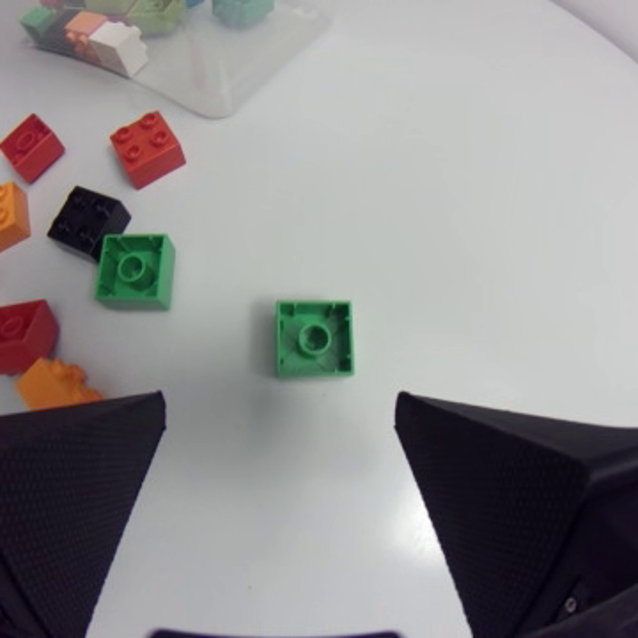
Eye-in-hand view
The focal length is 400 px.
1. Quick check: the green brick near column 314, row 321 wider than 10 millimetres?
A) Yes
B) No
A
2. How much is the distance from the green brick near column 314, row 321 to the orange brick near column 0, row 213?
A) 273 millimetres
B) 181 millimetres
B
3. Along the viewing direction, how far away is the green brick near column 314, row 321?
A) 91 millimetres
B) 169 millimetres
B
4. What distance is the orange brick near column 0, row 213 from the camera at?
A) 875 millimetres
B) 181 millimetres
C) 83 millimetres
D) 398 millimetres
B
